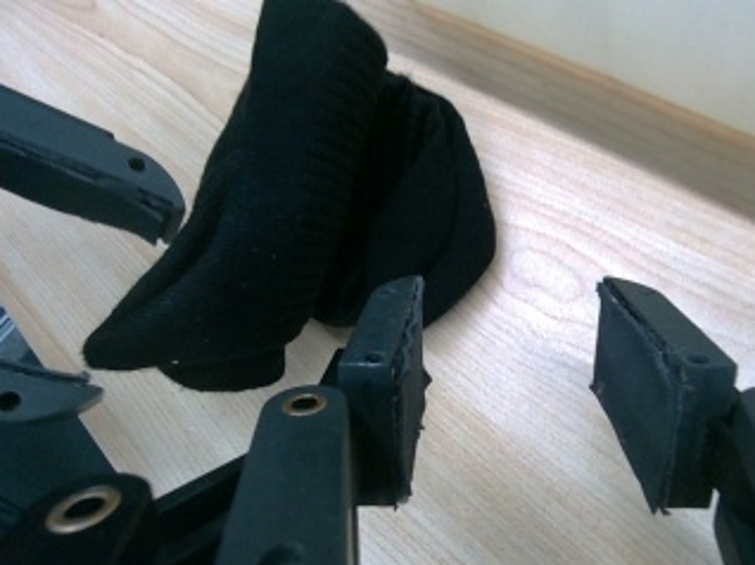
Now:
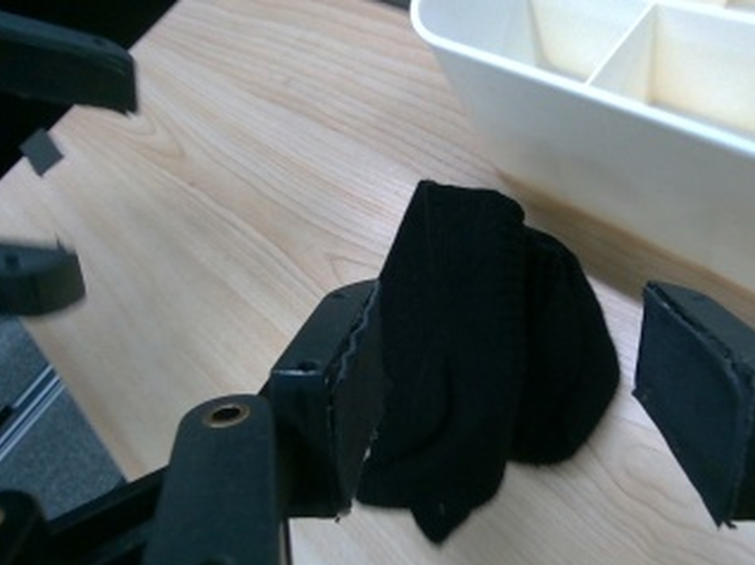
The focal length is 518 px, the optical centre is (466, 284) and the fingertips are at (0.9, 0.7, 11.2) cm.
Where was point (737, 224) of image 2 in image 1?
out of view
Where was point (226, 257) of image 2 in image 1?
[131, 102]
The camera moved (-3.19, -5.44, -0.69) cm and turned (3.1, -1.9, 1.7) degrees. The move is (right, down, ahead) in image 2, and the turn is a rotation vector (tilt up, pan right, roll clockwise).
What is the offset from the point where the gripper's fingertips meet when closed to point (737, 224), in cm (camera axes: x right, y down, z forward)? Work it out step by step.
Same point in image 1: out of view, so can't triangulate
Depth by eye ≈ 13.8 cm
Right of the camera = (x - centre x) * depth / focal length = (737 - 466) * 13.8 / 518 = 7.2 cm
Down from the camera = (y - centre y) * depth / focal length = (224 - 284) * 13.8 / 518 = -1.6 cm
Offset = (right, down, depth) - fingertips = (7.2, -1.6, 13.8) - (0.9, 0.7, 11.2) = (6.3, -2.3, 2.6) cm
Would closing now pinch that exact spot? no
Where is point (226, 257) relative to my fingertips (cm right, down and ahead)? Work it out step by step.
Same point in image 1: (131, 102)
Lens distortion: small
Without the rotation = (131, 102) rotated by (-3.1, 1.9, -1.7) degrees = (155, 146)
Parallax in y = 146 - 257 = -111 px
Pixels from centre = 146 - 284 = -138 px
Depth = (focal length * move down - pixels from centre * move ahead) / parallax = (518 * (-5.44) - (-138) * (-0.69)) / (-111) = (-2817.92 - 95.22) / (-111) = -2913.14 / (-111) = 26.2 cm
Right of the camera = (x - centre x) * depth / focal length = (226 - 466) * 26.2 / 518 = -12.1 cm
Down from the camera = (y - centre y) * depth / focal length = (257 - 284) * 26.2 / 518 = -1.4 cm
Offset = (right, down, depth) - fingertips = (-12.1, -1.4, 26.2) - (0.9, 0.7, 11.2) = (-13.0, -2.1, 15.0) cm
Would closing now pinch that exact spot? no
